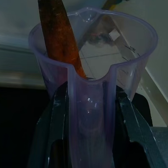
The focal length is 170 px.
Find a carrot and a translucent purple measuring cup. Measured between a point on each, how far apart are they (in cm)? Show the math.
Carrot: at (57, 23), depth: about 13.1 cm
Translucent purple measuring cup: at (93, 91), depth: about 9.3 cm
Offset in the image plane: about 5.3 cm
Depth offset = 13.1 - 9.3 = 3.8 cm
Total distance = sqrt(offset in the image plane^2 + depth offset^2) = sqrt(5.3^2 + 3.8^2) = 6.5 cm
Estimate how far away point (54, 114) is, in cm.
7.4
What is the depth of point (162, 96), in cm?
94.1
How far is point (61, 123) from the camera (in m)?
0.07
